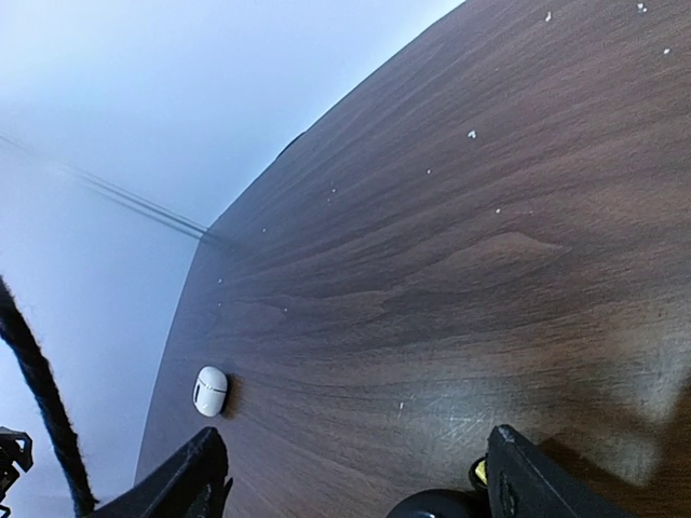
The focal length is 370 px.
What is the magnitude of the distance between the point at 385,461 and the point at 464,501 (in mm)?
49

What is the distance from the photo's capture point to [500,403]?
11.1 centimetres

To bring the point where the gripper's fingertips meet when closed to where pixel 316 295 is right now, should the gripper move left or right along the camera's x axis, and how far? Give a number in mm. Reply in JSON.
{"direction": "left", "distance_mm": 24}

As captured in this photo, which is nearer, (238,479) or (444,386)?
(444,386)

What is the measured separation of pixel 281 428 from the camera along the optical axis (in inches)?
8.43

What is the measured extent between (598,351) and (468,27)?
236 mm

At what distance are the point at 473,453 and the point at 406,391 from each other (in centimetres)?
4.4

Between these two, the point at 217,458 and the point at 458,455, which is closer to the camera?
the point at 217,458

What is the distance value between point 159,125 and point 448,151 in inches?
20.39

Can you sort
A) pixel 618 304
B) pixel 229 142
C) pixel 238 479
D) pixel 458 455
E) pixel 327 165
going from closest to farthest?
pixel 618 304 < pixel 458 455 < pixel 238 479 < pixel 327 165 < pixel 229 142

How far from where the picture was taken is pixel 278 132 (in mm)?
482

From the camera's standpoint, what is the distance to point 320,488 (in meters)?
0.162

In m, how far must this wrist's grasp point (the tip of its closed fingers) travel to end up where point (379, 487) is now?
0.061

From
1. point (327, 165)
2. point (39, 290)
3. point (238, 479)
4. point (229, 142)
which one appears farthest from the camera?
point (39, 290)

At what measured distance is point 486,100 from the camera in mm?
177

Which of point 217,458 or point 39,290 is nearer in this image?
point 217,458

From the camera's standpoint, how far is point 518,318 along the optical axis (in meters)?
0.118

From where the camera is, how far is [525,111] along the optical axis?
0.151m

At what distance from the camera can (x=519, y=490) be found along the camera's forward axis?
6.7 cm

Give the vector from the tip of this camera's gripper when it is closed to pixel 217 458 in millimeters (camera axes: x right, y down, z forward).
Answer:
(-37, -1, -8)

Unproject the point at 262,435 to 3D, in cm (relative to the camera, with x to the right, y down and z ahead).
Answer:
(-6.1, 12.4, 23.0)

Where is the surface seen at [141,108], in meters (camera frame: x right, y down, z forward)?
(-0.330, -0.235, 0.483)

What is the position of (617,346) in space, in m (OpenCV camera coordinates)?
(0.078, 0.026, 0.085)

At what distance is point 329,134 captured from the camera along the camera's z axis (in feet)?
1.165

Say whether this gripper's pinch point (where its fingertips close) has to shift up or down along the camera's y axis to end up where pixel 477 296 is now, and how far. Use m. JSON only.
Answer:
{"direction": "up", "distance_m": 0.039}

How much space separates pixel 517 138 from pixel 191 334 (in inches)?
20.96

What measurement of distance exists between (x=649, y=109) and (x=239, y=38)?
39.3cm
